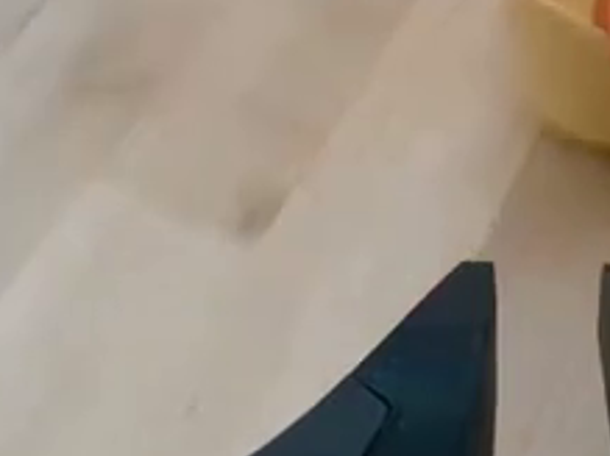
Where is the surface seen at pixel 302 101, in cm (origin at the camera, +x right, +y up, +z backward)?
(0.0, 3.2, -23.1)

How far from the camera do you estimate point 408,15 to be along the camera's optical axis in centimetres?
23.8

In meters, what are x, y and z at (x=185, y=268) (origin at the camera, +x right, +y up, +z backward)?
(-0.026, -0.009, -0.215)

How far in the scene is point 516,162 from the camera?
213 millimetres

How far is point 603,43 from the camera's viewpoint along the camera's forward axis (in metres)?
0.169

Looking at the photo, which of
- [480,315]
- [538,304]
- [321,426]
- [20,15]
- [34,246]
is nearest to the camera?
[321,426]

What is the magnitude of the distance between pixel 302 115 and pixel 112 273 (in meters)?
0.059

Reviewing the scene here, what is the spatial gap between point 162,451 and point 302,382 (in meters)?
0.031

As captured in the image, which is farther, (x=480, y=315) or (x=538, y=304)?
(x=538, y=304)

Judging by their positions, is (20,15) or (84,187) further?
(20,15)

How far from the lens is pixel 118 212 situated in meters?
0.225

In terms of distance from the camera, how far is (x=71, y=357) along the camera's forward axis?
0.689 ft

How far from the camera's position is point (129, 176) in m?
0.229

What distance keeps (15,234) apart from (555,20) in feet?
0.444

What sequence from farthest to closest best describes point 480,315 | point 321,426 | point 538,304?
point 538,304 > point 480,315 > point 321,426

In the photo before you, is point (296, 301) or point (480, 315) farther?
point (296, 301)

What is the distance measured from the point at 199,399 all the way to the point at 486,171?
0.083 m

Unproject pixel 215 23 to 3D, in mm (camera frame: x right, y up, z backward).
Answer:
(-23, 55, -247)

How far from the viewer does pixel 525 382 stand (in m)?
0.189

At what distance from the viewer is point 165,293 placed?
0.213 metres

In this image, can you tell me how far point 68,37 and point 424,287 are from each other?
0.399 ft

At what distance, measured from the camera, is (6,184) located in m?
0.234

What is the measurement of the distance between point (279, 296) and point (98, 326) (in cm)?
4.0
